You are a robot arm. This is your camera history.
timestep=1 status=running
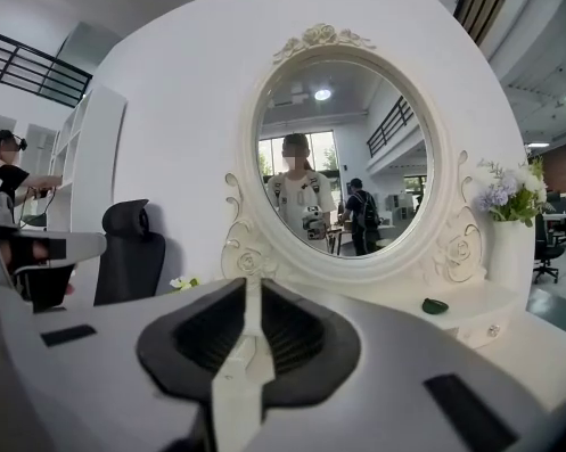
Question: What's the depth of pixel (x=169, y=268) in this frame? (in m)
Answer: About 0.608 metres.

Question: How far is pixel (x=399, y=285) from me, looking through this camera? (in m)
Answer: About 0.360 metres.

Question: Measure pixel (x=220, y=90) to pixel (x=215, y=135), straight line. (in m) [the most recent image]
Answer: About 0.188 metres.

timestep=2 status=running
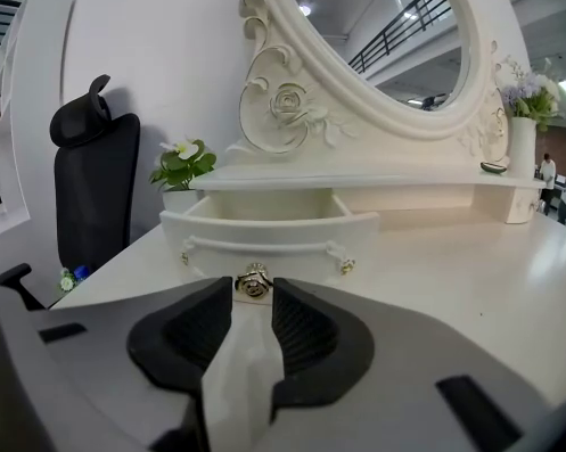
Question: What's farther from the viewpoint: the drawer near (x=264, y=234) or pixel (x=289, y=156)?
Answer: Pixel (x=289, y=156).

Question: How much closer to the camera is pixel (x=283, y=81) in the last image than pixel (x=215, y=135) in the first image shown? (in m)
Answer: 0.293 metres.

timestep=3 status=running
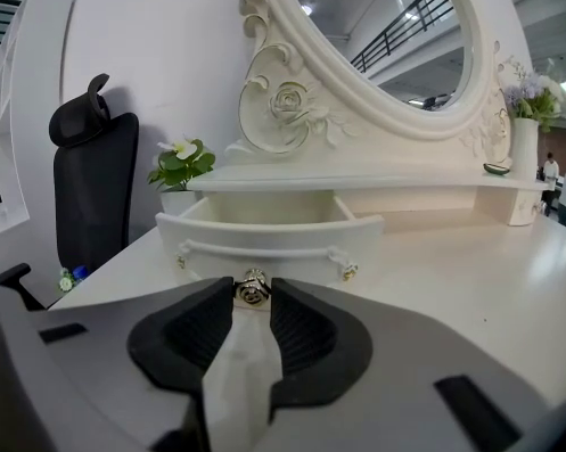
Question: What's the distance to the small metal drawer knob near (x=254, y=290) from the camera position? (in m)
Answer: About 0.091 metres.

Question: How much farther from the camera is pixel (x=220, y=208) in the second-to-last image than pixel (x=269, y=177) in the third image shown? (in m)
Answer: 0.030 metres.

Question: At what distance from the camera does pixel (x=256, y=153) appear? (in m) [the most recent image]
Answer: About 0.267 metres.

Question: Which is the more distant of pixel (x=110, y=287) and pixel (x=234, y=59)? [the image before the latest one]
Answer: Pixel (x=234, y=59).

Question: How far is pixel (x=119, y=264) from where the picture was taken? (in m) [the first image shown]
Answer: About 0.544 metres.

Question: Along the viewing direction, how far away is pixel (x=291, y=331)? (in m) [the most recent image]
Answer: About 0.075 metres.

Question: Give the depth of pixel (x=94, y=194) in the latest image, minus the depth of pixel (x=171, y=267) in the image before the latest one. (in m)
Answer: 0.101 metres.

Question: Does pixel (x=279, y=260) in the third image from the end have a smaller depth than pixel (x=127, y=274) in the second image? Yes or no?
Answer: No.

